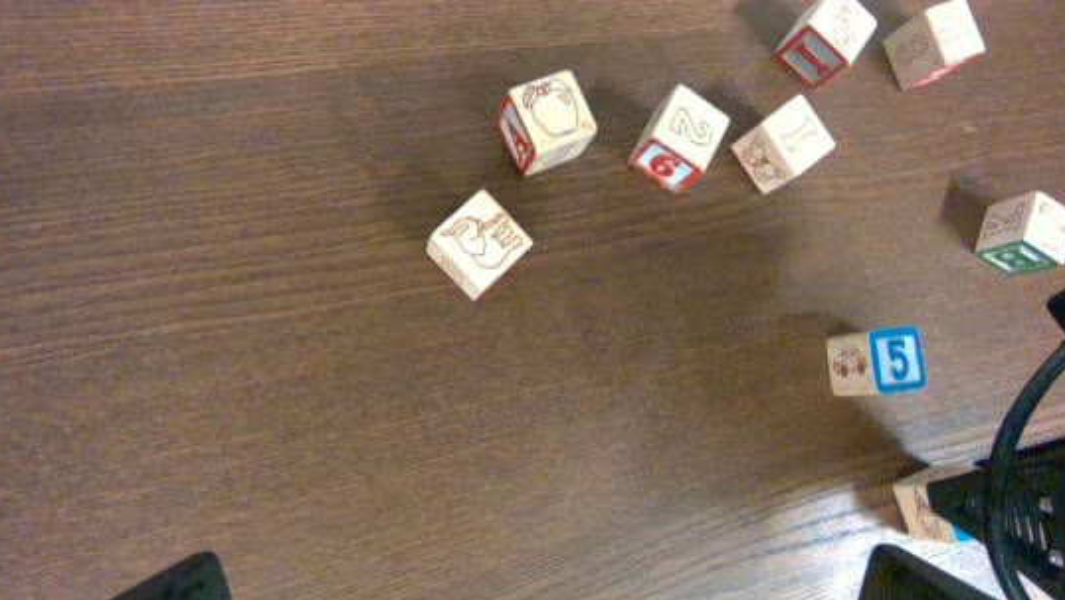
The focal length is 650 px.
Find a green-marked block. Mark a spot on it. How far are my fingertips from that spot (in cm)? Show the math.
Where the fingertips would meet: pixel (544, 585), depth ~ 9.5 cm
Green-marked block: pixel (1024, 226), depth ~ 33.9 cm
Forward = object depth - fingertip depth = 33.9 - 9.5 = 24.4 cm
Right of the fingertips ~ 25.3 cm
Down from the fingertips ~ -10.4 cm
Total distance = sqrt(forward**2 + right**2 + down**2) = sqrt(24.4**2 + 25.3**2 + (-10.4)**2) = 36.7 cm
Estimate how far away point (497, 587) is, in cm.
28.0
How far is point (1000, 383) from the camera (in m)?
0.36
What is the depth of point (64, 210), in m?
0.25
